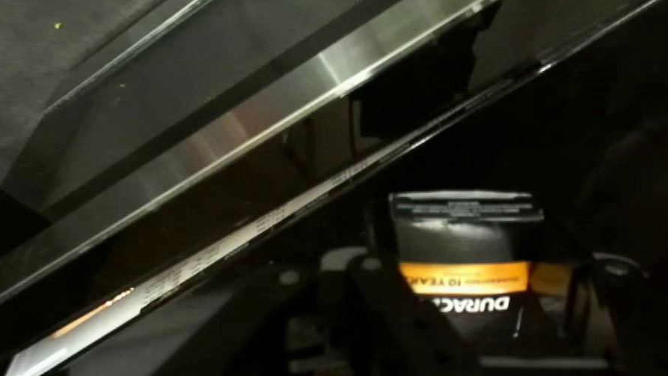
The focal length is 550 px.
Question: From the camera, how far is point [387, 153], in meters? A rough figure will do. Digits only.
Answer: 0.20

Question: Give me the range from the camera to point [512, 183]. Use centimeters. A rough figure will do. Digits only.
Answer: 22

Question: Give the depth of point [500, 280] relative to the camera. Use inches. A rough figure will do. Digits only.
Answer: 6

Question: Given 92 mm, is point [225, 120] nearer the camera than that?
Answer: No.

